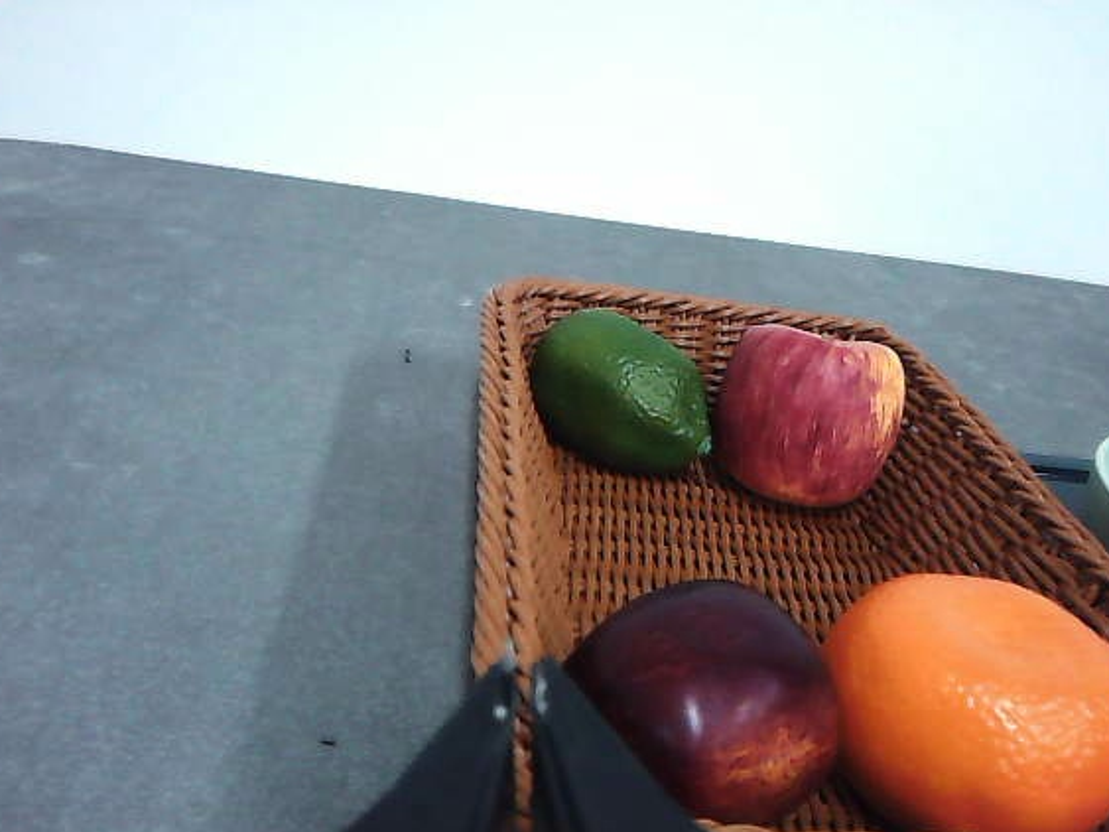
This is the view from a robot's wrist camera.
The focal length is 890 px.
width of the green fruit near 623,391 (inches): 2.3
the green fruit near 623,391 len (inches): 3.3
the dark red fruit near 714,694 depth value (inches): 7.9
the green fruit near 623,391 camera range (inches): 13.8
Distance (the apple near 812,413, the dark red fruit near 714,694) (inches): 6.5
